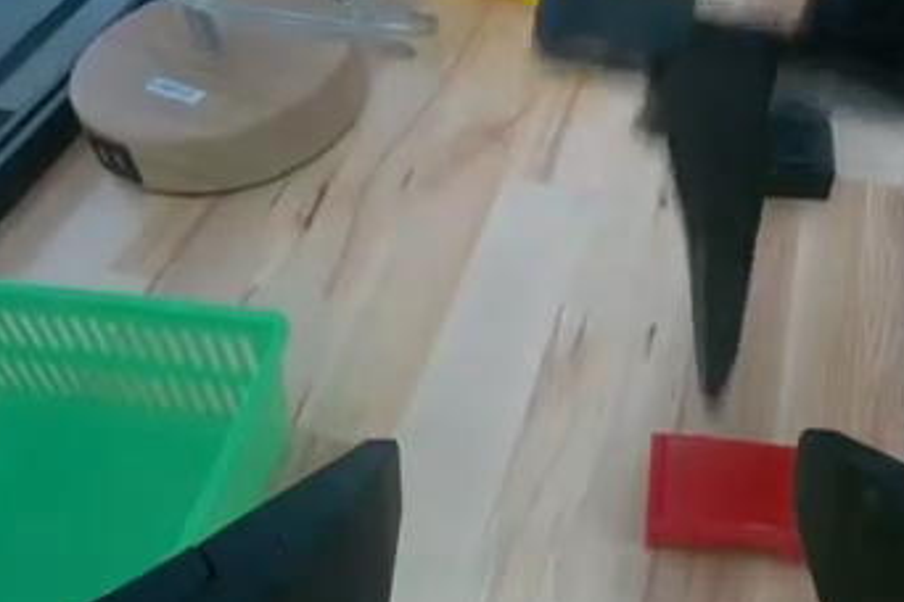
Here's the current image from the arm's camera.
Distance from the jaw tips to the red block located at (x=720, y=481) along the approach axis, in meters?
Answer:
That'd be 0.143 m.
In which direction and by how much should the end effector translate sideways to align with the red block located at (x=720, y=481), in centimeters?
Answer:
About 5.0 cm to the right.
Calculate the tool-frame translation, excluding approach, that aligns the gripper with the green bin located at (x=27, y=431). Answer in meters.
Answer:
Shift 0.199 m to the left and 0.093 m down.
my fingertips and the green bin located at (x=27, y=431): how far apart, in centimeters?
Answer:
I estimate 29.0 cm.
